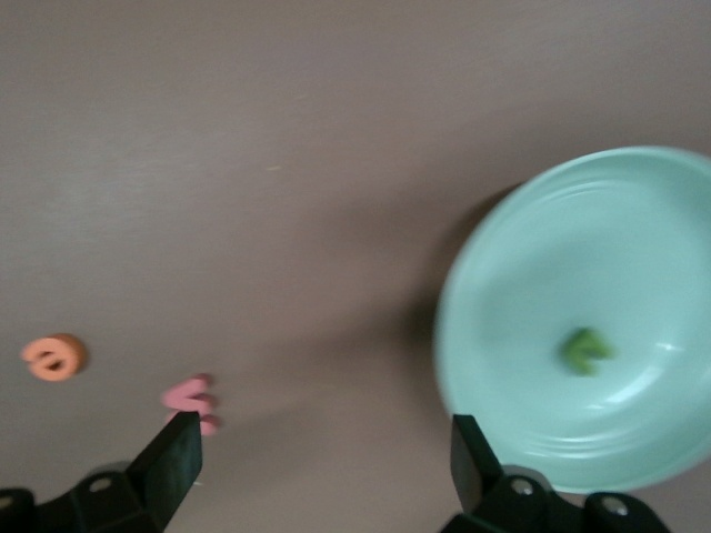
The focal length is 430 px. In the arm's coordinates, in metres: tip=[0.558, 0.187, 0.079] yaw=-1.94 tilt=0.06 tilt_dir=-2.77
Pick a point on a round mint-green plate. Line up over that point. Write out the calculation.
Round mint-green plate: pixel (598, 244)
Going straight down, the gripper lands at: (332, 346)
Offset right in the picture ≈ 0.151 m
Offset up in the picture ≈ 0.058 m
Picture right, in the arm's axes = (cos(yaw), sin(yaw)) = (cos(-1.94), sin(-1.94)) = (-0.361, -0.933)
Picture up, in the arm's axes = (-sin(yaw), cos(yaw)) = (0.933, -0.361)
Move = offset right * picture right + offset up * picture up = 0.151 * (-0.361, -0.933) + 0.058 * (0.933, -0.361) = (0.000, -0.162) m
New position = tip + move = (0.558, 0.187) + (0.000, -0.162) = (0.558, 0.025) m
Distance to move = sqrt(0.000^2 + (-0.162)^2) = 0.162 m
Lined up before moving (within 0.02 m)? 0.162 >= 0.02, so no
